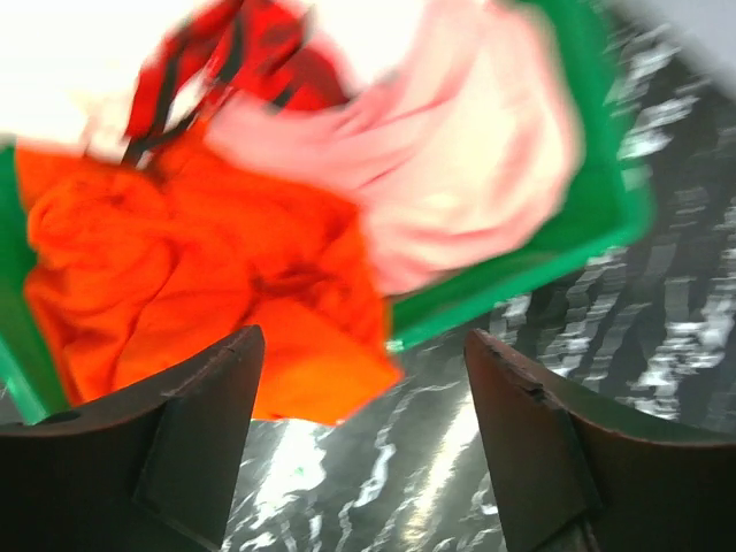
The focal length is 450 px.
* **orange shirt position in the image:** (173, 265)
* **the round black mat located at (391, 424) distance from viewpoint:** no round black mat in view
